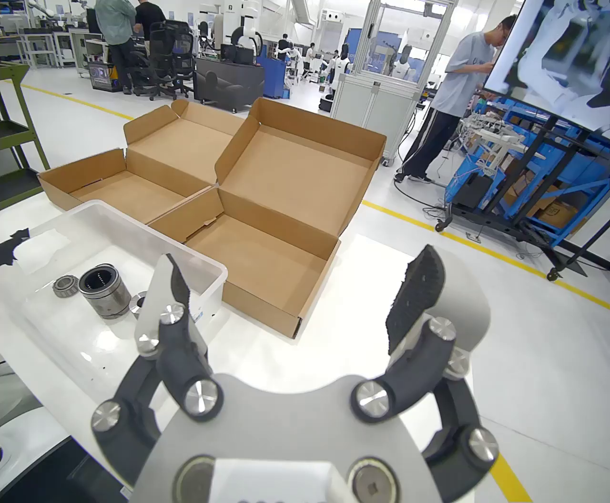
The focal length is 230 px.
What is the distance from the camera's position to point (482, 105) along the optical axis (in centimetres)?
330.7

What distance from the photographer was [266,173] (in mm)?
525

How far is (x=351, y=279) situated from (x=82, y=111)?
345.2 cm

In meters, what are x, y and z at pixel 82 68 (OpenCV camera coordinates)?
(-3.348, -2.701, 3.190)

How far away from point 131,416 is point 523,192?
2756mm

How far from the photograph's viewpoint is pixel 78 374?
280mm

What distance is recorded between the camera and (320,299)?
0.43 m

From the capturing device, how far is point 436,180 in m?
2.62

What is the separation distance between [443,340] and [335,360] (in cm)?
31.6

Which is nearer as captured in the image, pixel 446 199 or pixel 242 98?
pixel 446 199

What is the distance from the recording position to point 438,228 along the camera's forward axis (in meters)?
1.77

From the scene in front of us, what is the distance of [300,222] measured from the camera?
483mm

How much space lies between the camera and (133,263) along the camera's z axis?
420mm

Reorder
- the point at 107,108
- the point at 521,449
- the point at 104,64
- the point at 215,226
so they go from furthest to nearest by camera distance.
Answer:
the point at 104,64 → the point at 107,108 → the point at 521,449 → the point at 215,226

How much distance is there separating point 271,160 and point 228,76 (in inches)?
123.27

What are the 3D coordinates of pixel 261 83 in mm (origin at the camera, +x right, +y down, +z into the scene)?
(-530, -2256, 3162)

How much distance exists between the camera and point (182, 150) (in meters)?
0.61

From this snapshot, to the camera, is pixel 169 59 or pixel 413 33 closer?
pixel 413 33

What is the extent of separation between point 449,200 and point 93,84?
4698 millimetres

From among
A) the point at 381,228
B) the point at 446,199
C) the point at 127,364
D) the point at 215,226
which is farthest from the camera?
the point at 446,199

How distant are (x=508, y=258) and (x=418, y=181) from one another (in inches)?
47.82

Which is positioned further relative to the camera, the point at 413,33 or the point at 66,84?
the point at 66,84

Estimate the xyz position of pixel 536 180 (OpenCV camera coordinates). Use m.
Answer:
(1.996, -0.514, 1.751)
